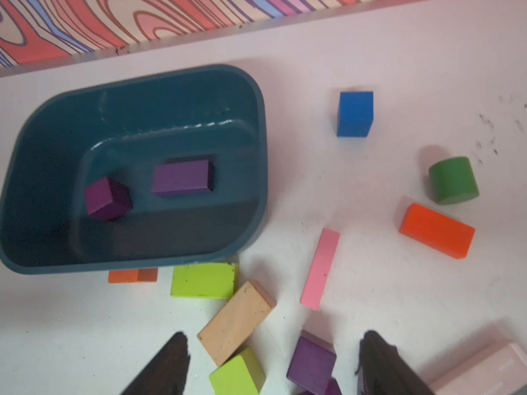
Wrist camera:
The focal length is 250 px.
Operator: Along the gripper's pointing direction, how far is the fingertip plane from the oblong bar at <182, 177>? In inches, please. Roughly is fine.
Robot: ~7 in
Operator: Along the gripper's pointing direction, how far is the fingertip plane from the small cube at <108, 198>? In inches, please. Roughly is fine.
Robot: ~6 in
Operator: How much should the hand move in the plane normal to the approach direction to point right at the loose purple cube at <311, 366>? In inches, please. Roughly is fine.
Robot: right by 1 in, down by 4 in
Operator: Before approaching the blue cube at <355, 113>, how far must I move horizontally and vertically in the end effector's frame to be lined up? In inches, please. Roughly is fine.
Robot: right by 3 in, up by 2 in
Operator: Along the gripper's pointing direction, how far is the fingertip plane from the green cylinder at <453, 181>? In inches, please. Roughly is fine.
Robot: ~5 in
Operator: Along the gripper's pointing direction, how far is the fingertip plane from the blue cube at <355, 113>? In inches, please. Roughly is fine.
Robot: ~7 in
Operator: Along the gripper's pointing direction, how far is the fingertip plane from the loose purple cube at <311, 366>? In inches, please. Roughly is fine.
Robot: ~2 in
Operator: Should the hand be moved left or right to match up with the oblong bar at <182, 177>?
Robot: left
